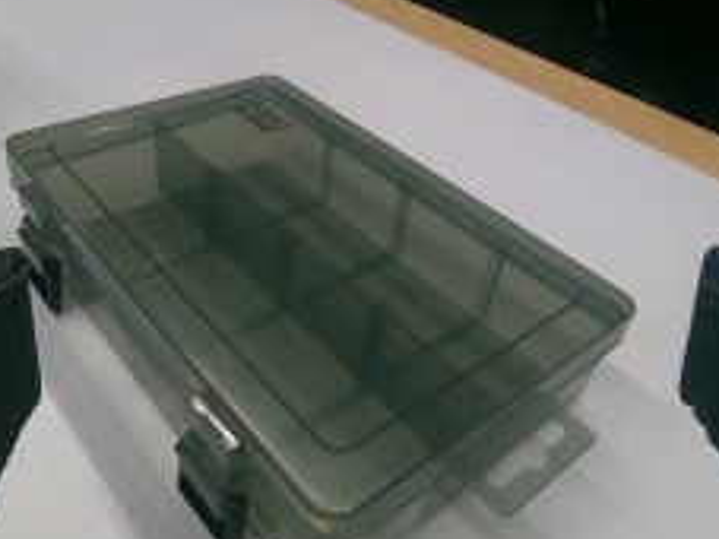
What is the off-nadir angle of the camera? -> 50 deg
